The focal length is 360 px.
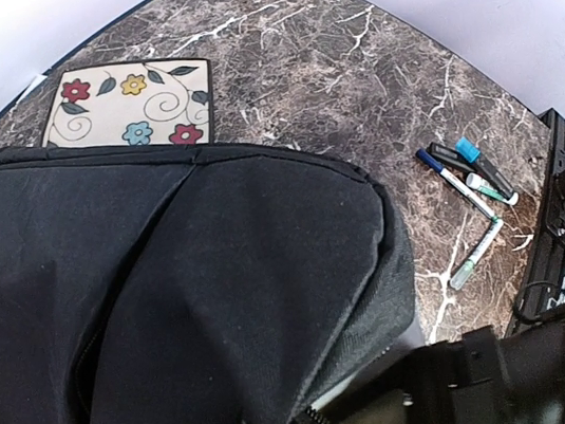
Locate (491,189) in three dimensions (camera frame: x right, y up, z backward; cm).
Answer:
(28.3, 3.2, -43.5)

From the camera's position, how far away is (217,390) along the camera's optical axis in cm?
10.2

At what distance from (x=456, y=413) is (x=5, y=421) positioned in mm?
276

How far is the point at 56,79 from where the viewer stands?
16.57 inches

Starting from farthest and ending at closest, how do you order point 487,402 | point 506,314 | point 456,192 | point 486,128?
point 486,128
point 456,192
point 506,314
point 487,402

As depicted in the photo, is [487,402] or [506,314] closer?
[487,402]

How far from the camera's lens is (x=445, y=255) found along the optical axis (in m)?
0.401

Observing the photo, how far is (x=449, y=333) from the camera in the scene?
36.2 cm

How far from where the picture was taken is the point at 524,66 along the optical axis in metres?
0.560

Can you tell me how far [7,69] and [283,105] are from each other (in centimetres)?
39.3

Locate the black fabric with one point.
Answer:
(194, 290)

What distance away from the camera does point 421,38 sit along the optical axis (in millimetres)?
578

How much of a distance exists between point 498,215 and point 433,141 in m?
0.137

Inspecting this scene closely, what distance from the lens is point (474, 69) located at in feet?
1.881

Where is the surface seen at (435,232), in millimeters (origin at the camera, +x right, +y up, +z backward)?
(185, -23, -411)

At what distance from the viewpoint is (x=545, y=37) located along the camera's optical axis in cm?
49.2

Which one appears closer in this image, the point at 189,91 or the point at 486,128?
the point at 189,91

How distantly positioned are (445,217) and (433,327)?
0.138 meters
